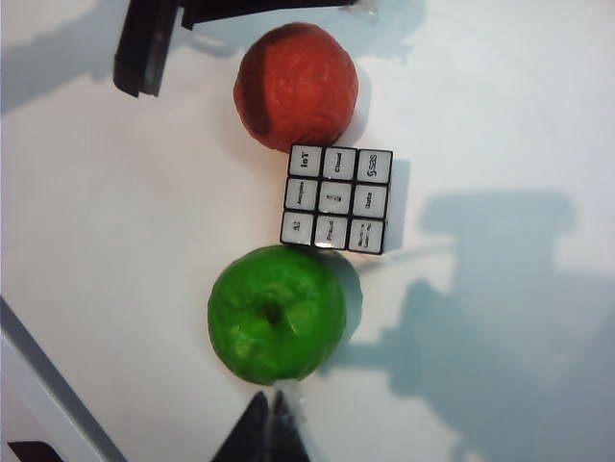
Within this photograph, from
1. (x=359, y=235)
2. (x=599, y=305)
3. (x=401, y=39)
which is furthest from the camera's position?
(x=401, y=39)

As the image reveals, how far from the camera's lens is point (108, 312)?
0.320 meters

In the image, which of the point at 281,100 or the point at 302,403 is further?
the point at 302,403

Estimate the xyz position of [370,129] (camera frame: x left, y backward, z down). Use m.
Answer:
(-0.039, -0.293, -0.067)

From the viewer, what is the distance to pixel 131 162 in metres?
0.322

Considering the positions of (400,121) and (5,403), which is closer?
(400,121)

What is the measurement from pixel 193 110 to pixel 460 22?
0.191 m

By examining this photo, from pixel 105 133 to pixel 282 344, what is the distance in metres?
0.215

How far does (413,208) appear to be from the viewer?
0.286m

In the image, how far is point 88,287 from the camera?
0.324 metres

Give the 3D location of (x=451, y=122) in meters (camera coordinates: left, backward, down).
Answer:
(-0.090, -0.285, -0.069)

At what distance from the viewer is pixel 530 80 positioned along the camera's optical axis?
278mm

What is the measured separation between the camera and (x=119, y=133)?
0.324 meters

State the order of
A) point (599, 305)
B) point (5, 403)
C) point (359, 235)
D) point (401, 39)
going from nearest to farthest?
point (359, 235)
point (599, 305)
point (401, 39)
point (5, 403)

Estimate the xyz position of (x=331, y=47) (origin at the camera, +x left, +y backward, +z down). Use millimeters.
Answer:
(-9, -228, -95)

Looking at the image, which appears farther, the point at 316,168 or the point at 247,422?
the point at 316,168

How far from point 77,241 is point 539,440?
0.341 m

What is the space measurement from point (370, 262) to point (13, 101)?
0.990ft

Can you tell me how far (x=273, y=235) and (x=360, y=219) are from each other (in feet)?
0.281

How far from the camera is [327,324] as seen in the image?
23.2 cm

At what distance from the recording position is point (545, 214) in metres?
0.273

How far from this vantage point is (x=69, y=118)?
33.2 centimetres

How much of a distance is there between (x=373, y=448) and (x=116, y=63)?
26.1 cm
